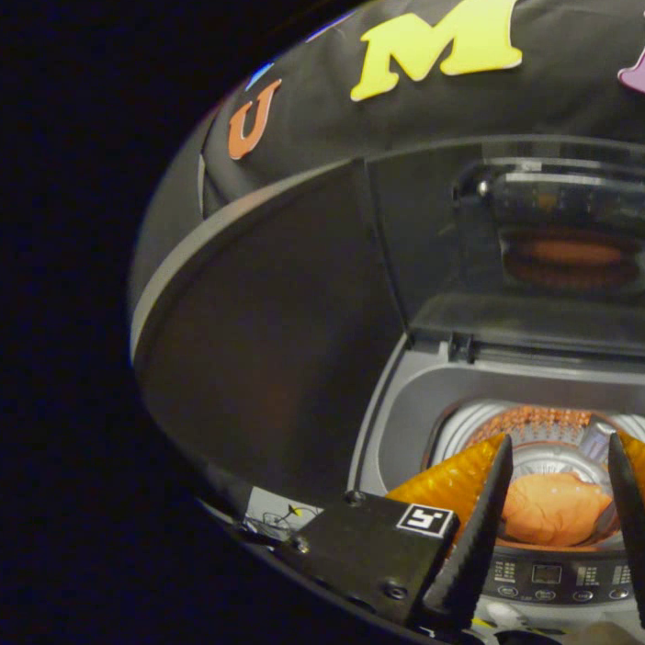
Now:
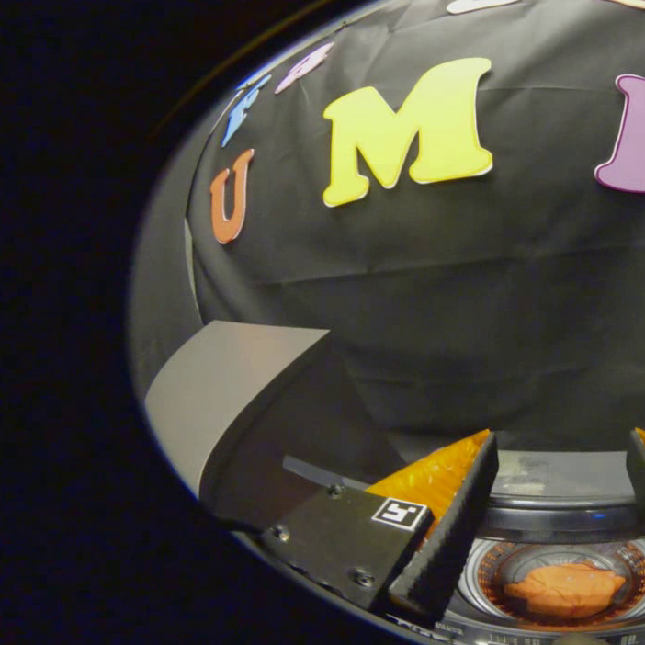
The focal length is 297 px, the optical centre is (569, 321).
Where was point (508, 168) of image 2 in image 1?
[536, 65]
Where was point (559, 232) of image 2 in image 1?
[579, 120]
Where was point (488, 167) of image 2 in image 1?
[517, 61]
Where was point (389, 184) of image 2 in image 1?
[418, 77]
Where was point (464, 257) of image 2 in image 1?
[484, 138]
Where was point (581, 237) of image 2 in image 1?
[600, 127]
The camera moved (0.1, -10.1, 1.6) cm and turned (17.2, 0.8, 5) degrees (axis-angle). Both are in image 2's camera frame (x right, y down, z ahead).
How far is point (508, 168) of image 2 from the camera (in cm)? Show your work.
In image 1: (536, 65)
Lens distortion: too large to triangulate
Depth ≈ 43.8 cm
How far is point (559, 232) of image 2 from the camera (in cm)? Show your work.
In image 1: (579, 120)
Lens distortion: too large to triangulate
Depth ≈ 53.2 cm
